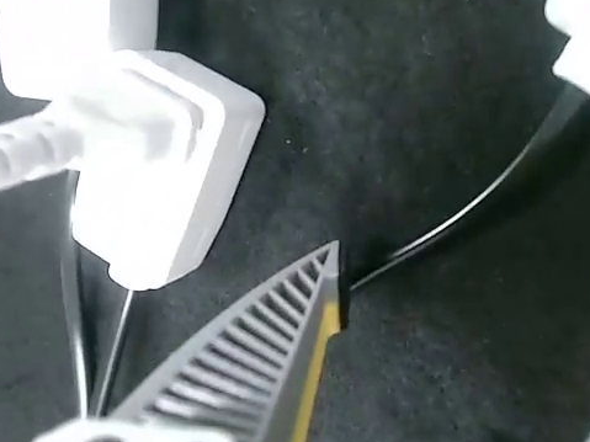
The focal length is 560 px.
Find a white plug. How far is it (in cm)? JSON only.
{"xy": [158, 134], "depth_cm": 10.6}
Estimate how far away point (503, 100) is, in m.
0.115
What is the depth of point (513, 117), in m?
0.115
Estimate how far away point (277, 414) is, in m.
0.083
